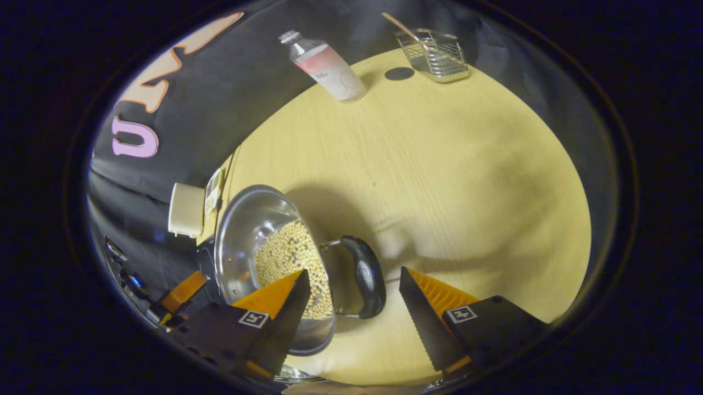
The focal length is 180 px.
how far away is the pot at <247, 219> from the surface at <377, 322>
Use centimetres. A rough figure will do.
~26 centimeters
Is the pot at <247, 219> or is the surface at <481, 215> the farther one from the camera?
The pot at <247, 219>
At what distance from the camera does the surface at <377, 322> appear? Use centimetres. A rough figure will do.
~17 centimeters
Say how far the surface at <270, 137> is from the surface at <226, 185>. Use centimetres. A rough figure will do.
~24 centimeters
Need depth of the surface at <395, 279> from the camera. Use centimetres. A rough figure will do.
~18 centimeters
Is the distance from the camera to the surface at <316, 111> smaller than the distance from the camera to the surface at <472, 263>?
Nope
The surface at <226, 185> vs the surface at <270, 137>: is the first one farther from the camera?
Yep
